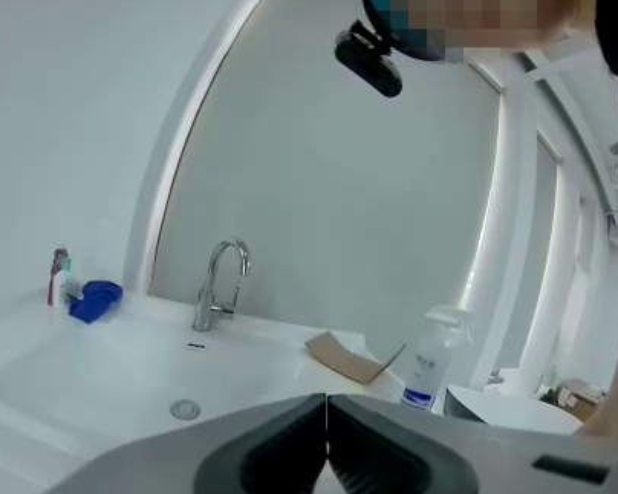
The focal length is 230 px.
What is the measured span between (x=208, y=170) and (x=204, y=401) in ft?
2.428

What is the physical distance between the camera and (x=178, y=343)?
1.636 feet

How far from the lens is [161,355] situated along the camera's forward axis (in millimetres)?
442

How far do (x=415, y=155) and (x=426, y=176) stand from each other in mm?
120

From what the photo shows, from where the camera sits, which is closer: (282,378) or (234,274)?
(282,378)

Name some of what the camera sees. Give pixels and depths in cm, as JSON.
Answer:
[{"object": "spray bottle", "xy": [424, 355], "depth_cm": 33.8}, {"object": "tap", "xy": [205, 306], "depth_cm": 56.7}]

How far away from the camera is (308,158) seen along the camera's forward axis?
35.76 inches

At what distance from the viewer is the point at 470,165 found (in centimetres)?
116.5

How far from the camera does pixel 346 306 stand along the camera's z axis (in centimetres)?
97.3

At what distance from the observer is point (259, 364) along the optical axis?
0.513 meters

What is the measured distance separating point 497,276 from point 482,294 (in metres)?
0.140

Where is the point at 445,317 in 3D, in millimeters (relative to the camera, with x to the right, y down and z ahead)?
(236, 116, 343)

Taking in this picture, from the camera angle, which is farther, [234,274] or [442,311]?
[234,274]

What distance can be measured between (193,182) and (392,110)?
931 millimetres

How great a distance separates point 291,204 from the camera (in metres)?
0.895

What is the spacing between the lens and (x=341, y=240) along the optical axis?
95.8 cm

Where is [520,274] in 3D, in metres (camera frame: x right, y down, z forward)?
(1.280, 0.122, 1.070)
